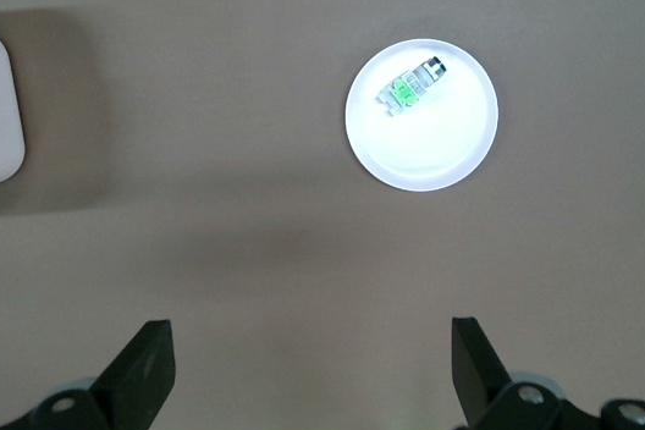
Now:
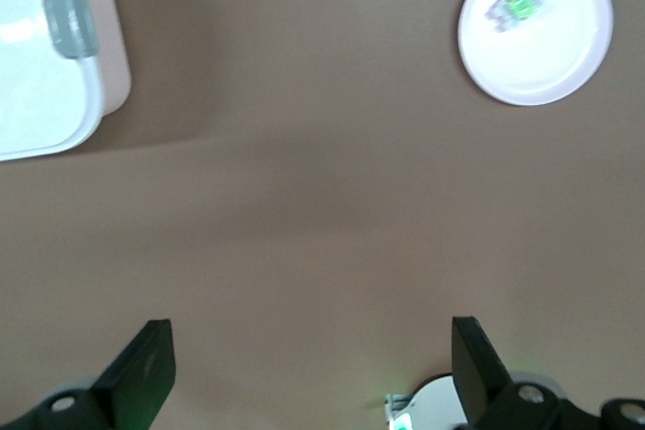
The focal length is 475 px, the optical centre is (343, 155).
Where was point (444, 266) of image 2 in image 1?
[336, 351]
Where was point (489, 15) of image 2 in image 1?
[377, 100]
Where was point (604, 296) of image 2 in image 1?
hidden
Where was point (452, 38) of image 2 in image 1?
[341, 121]
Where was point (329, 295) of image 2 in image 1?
[218, 374]
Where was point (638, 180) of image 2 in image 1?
[535, 270]
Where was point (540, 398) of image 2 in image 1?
on the gripper
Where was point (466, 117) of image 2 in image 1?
[356, 200]
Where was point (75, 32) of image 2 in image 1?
out of view
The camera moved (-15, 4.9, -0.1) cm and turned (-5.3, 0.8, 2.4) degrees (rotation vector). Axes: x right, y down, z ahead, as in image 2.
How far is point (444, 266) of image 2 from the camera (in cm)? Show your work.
Match in image 1: (336, 351)
Lens distortion: small
Corrected for the turn = (336, 351) rotated by (5.3, -0.8, -2.4) degrees = (337, 302)
Disparity in x = 337 - 444 = -107 px
Pixels from centre = 337 - 343 = -6 px
Depth = (focal length * move right - pixels from centre * move ahead) / disparity = (475 * (-15) - (-6) * (-0.1)) / (-107) = (-7125 - 0.6) / (-107) = -7125.6 / (-107) = 66.6 cm
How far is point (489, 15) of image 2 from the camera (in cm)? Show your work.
Match in image 1: (377, 100)
Lens distortion: small
Corrected for the turn = (377, 100) rotated by (5.3, -0.8, -2.4) degrees = (368, 54)
Disparity in x = 368 - 489 = -121 px
Pixels from centre = 368 - 343 = 25 px
Depth = (focal length * move right - pixels from centre * move ahead) / disparity = (475 * (-15) - 25 * (-0.1)) / (-121) = (-7125 - (-2.5)) / (-121) = -7122.5 / (-121) = 58.9 cm
